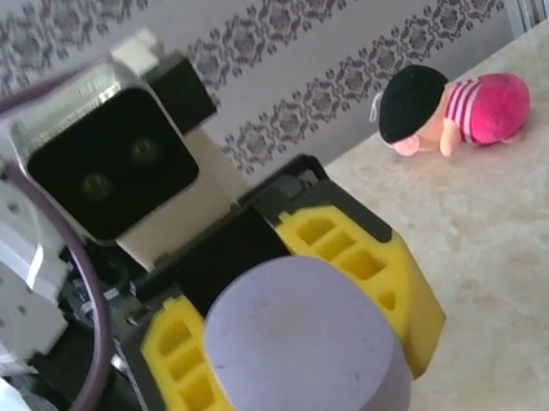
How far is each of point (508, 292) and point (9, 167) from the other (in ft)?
1.240

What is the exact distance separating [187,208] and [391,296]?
9.0cm

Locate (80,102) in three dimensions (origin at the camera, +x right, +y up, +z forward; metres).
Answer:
(-0.053, 0.028, 0.146)

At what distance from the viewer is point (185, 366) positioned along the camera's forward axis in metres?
0.142

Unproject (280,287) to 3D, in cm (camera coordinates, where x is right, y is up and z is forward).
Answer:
(0.2, -2.1, 13.0)

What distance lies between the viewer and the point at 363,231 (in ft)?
0.483

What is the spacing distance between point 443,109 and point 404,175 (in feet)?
0.302

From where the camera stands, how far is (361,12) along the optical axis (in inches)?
30.06

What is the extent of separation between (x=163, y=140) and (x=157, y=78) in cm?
2.2

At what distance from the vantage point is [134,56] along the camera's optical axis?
179 millimetres

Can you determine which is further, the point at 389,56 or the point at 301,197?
the point at 389,56

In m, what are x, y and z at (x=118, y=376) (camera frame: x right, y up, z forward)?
(-0.147, -0.162, 0.477)

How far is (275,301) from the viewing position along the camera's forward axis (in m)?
0.127

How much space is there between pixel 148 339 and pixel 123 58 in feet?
0.312

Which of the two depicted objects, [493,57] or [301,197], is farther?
[493,57]

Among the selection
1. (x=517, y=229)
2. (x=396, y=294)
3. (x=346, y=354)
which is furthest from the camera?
(x=517, y=229)

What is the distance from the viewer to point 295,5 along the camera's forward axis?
73.4 cm

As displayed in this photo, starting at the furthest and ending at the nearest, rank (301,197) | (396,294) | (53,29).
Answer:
(53,29)
(301,197)
(396,294)

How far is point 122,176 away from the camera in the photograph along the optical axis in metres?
0.152

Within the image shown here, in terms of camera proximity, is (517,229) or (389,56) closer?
(517,229)

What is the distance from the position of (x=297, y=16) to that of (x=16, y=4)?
13.90 inches

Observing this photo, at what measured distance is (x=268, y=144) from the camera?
2.595 feet

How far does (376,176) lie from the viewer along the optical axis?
0.672 metres
